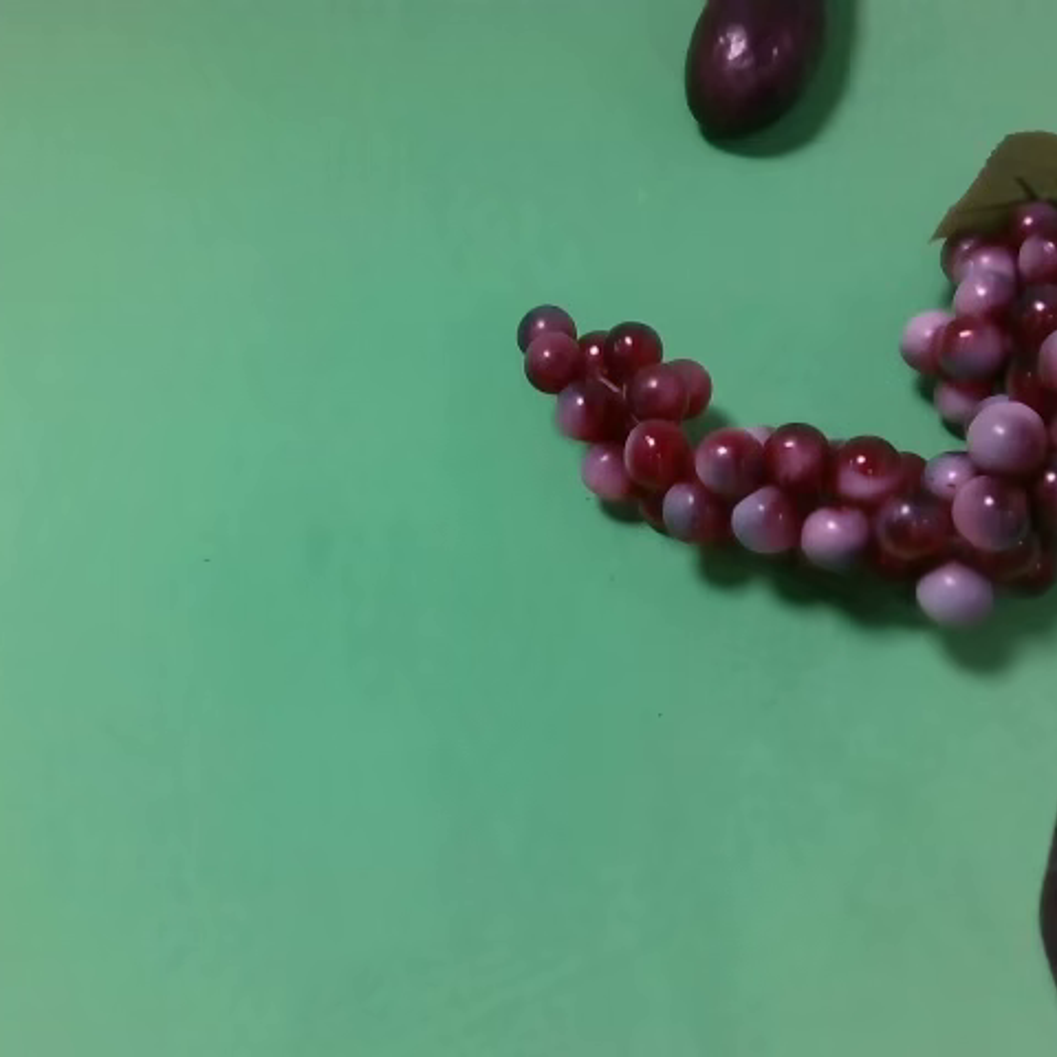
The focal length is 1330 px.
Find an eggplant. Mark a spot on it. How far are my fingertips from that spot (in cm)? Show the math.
Where the fingertips would meet: pixel (477, 856), depth ≈ 12.4 cm
Eggplant: pixel (752, 62), depth ≈ 42.4 cm
Forward = object depth - fingertip depth = 42.4 - 12.4 = 30.0 cm
Right of the fingertips ≈ 9.4 cm
Down from the fingertips ≈ -17.8 cm
Distance = √(forward² + right² + down²) = √(30.0² + 9.4² + (-17.8)²) = 36.1 cm
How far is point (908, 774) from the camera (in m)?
0.315
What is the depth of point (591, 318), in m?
0.409
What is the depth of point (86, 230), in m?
0.451
